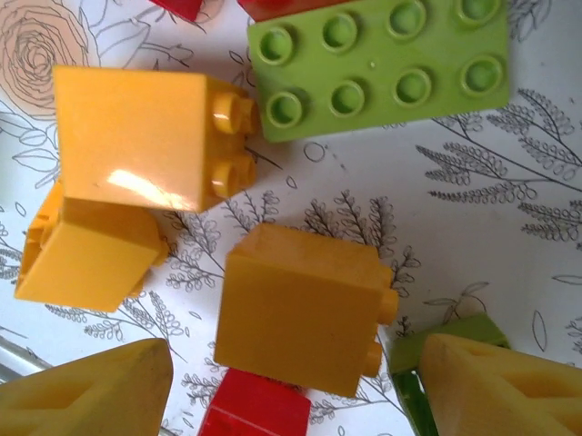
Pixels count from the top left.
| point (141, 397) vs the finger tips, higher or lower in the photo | Lower. |
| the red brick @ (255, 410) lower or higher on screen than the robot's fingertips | Lower. |
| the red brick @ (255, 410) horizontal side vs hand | Left. |
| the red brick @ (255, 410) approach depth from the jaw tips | 0.6 cm. |
